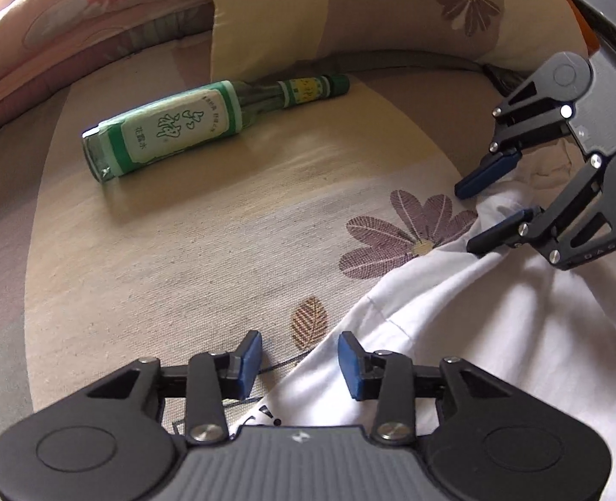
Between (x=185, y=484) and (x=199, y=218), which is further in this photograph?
(x=199, y=218)

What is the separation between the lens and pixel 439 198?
21.4 cm

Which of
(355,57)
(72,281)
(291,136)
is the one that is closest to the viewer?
(72,281)

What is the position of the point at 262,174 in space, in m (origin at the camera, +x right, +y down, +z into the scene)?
(-0.032, -0.055, 0.224)

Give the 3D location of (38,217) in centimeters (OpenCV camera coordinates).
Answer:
(-23.4, -3.2, 20.3)

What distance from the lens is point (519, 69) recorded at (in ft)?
1.098

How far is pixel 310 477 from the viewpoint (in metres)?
0.044

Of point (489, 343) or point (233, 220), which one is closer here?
point (489, 343)

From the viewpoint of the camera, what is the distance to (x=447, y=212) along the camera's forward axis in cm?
20.8

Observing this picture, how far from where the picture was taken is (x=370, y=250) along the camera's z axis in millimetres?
192

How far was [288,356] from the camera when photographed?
0.514ft

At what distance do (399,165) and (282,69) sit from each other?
0.149m

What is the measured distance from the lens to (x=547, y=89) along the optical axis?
13.9 cm

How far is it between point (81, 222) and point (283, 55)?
229 millimetres

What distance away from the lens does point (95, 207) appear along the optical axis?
206 millimetres

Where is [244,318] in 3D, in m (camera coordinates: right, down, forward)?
(-0.035, 0.037, 0.167)

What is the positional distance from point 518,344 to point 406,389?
0.129 m

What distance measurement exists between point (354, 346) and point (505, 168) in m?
0.158

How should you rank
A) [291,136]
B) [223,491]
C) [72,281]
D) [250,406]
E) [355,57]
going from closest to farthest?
[223,491]
[250,406]
[72,281]
[291,136]
[355,57]

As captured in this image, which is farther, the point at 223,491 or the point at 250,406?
the point at 250,406

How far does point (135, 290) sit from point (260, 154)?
5.31 inches

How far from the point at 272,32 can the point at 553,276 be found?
307 mm

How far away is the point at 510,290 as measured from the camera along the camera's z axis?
176 mm
